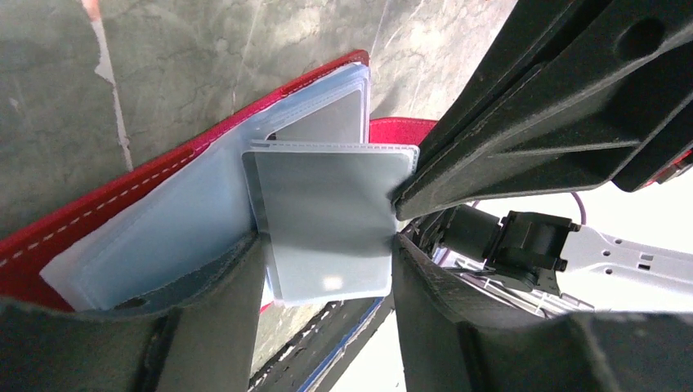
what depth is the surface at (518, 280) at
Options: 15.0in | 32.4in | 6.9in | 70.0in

15.0in

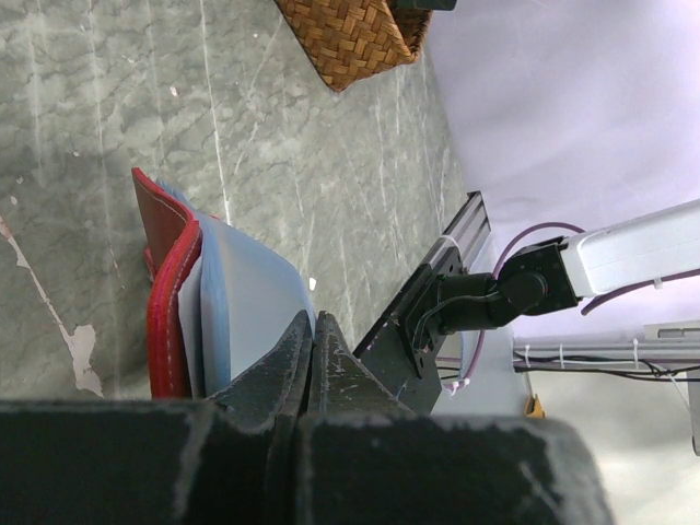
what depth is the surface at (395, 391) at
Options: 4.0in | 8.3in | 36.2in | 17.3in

17.3in

